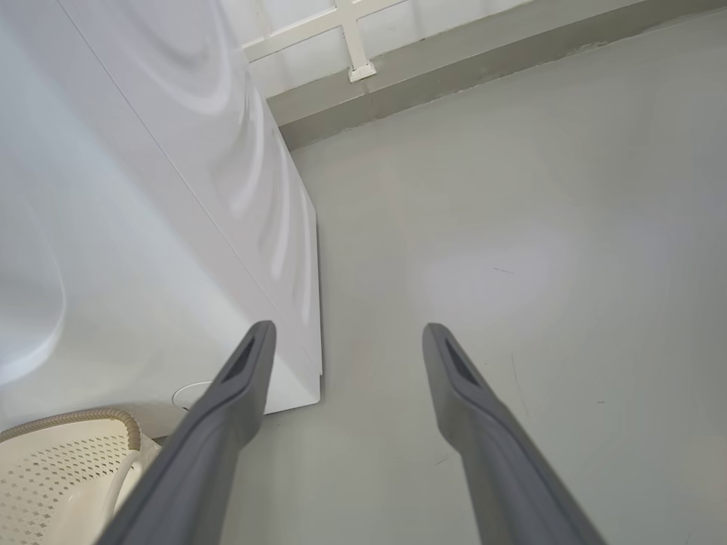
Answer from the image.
Weighing the spot at pixel <641, 77> against the spot at pixel <681, 503> for camera distance, the nearer is the spot at pixel <681, 503>.
The spot at pixel <657, 289> is at a depth of 16.3 inches.
The distance from the camera to the spot at pixel <304, 227> is 22.3 inches.
Of the pair the spot at pixel <629, 138> and the spot at pixel <396, 88>, the one farther out is the spot at pixel <396, 88>.
The straight-line distance between the spot at pixel <338, 232> and the spot at pixel <681, 503> is 20.6 inches.
The spot at pixel <338, 232> sits 25.6 inches from the camera.
The spot at pixel <629, 138> lies at a distance from the spot at pixel <304, 227> of about 20.5 inches.
The estimated distance from the spot at pixel <396, 88> to the spot at pixel <657, 289> is 25.3 inches.
